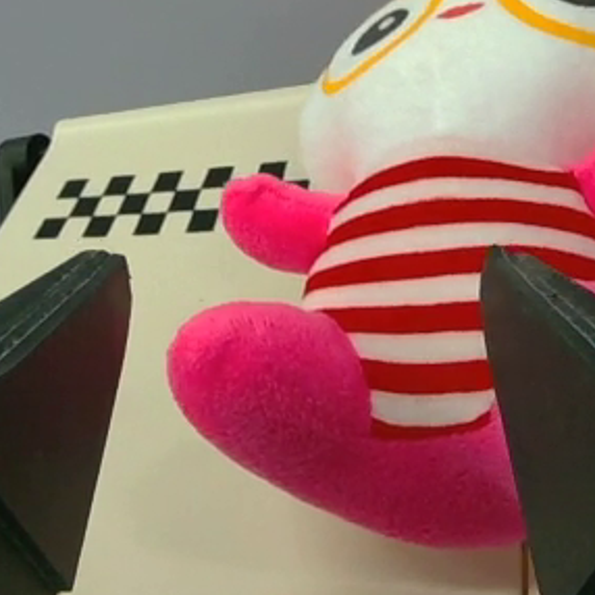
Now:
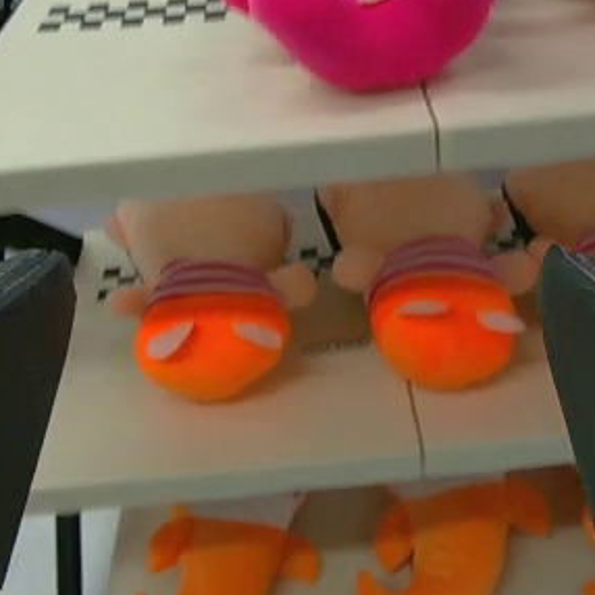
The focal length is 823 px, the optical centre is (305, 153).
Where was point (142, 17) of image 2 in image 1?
[165, 212]
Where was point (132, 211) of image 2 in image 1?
hidden
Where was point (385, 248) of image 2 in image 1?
hidden
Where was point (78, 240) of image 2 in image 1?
hidden
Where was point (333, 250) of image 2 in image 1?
hidden
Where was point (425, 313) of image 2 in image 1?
out of view
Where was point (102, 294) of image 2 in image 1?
hidden
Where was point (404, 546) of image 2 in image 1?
out of view
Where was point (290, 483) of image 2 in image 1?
out of view
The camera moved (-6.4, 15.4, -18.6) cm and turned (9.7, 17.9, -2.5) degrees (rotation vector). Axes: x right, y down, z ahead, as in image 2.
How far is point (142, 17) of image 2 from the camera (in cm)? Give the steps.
Same point in image 1: (165, 212)
Lens distortion: small
With the camera's turn undone = (165, 212) rotated by (-9.7, -17.9, 2.5) degrees = (-140, 358)
Shift in y = 358 − 17 = 341 px
Pixels from centre = 358 − 153 = 205 px
Depth = (focal length × move down − pixels from centre × move ahead) ÷ shift = (823 × 15.4 − 205 × (-18.6)) ÷ 341 = (12674.2 − (-3813)) ÷ 341 = 16487.2 ÷ 341 = 48.3 cm
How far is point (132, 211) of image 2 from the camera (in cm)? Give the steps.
Same point in image 1: hidden, so can't triangulate
Estimated depth ≈ 53.5 cm
